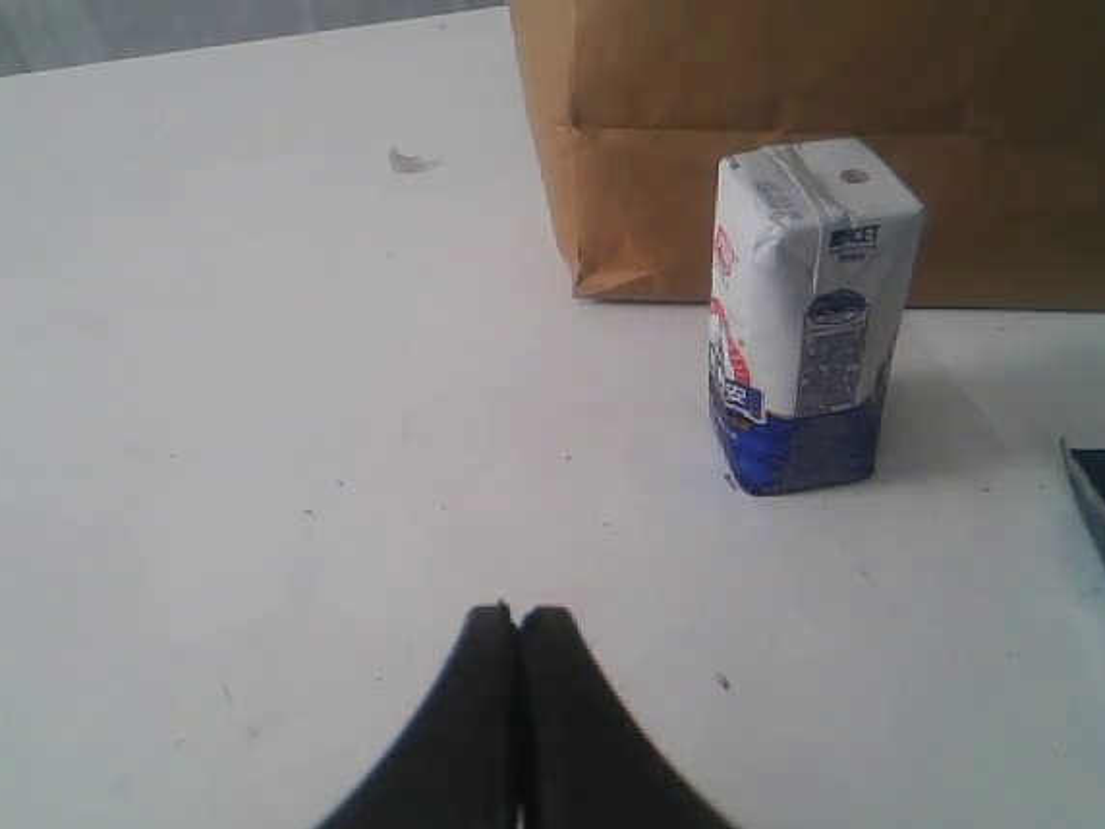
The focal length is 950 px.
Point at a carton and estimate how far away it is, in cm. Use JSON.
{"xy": [800, 319], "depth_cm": 23.0}
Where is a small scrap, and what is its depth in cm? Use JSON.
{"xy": [406, 163], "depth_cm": 47.6}
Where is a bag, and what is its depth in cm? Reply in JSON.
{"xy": [821, 118], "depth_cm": 27.7}
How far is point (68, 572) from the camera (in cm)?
28.0
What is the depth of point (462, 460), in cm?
30.2
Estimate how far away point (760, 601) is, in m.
0.25
